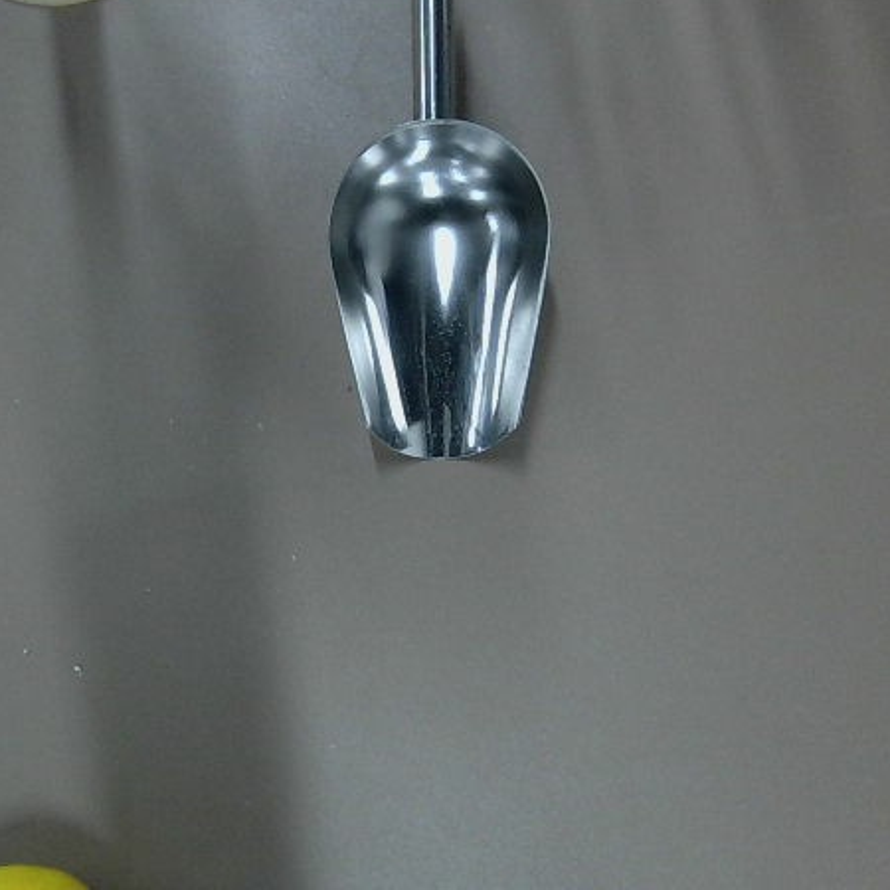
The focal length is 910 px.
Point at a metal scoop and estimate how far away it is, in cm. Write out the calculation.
Pixel: (440, 212)
Endpoints: (337, 199), (544, 199)
Size in pixels = 544 − 337 = 207 px
Physical size ≈ 9.0 cm
Depth = focal length × physical size ÷ size in pixels = 910 × 9.0 ÷ 207 = 39.6 cm
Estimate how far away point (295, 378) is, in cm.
43.7
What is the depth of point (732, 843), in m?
0.396
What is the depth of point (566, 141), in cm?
43.8
